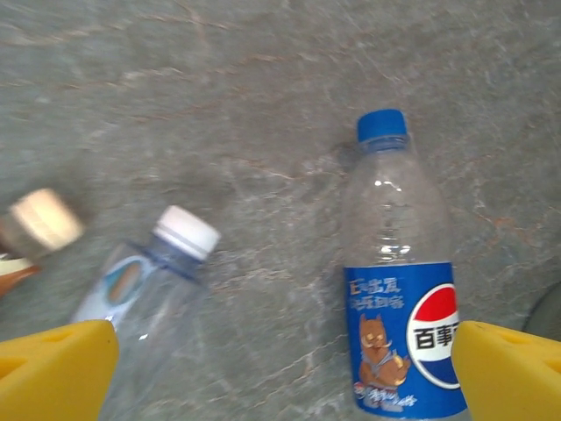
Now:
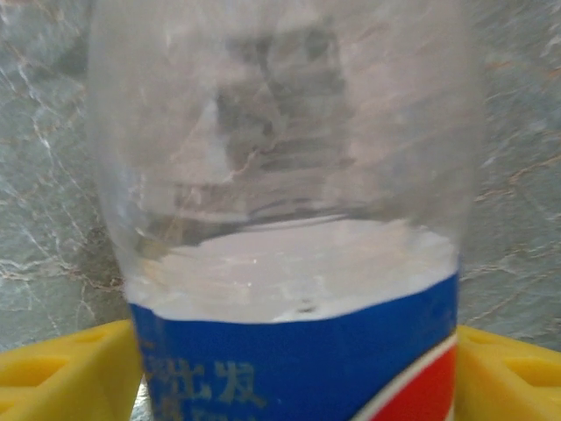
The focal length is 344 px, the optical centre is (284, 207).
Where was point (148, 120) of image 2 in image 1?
[327, 220]
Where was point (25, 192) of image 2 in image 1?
[279, 242]
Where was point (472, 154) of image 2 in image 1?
[449, 247]
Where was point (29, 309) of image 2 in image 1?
[269, 292]
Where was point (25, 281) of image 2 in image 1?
[270, 279]
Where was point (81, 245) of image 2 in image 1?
[295, 266]
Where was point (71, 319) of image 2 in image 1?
[284, 299]
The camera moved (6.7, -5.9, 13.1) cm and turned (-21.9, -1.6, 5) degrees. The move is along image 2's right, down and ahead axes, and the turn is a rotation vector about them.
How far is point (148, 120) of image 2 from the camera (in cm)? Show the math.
In image 1: (327, 220)
Lens distortion: small
Corrected for the turn = (327, 220) rotated by (21.9, 1.6, -5) degrees = (335, 79)
Shift in x = 335 − 148 = 187 px
Pixels from centre = 335 − 284 = 51 px
Depth = (focal length × move right − pixels from centre × move ahead) ÷ shift = (344 × 6.7 − 51 × 13.1) ÷ 187 = (2304.8 − 668.1) ÷ 187 = 1636.7 ÷ 187 = 8.8 cm
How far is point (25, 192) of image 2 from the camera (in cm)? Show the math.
In image 1: (279, 242)
Lens distortion: small
Corrected for the turn = (279, 242) rotated by (21.9, 1.6, -5) degrees = (286, 108)
Shift in x = 286 − 25 = 261 px
Pixels from centre = 286 − 284 = 2 px
Depth = (focal length × move right − pixels from centre × move ahead) ÷ shift = (344 × 6.7 − 2 × 13.1) ÷ 261 = (2304.8 − 26.2) ÷ 261 = 2278.6 ÷ 261 = 8.7 cm
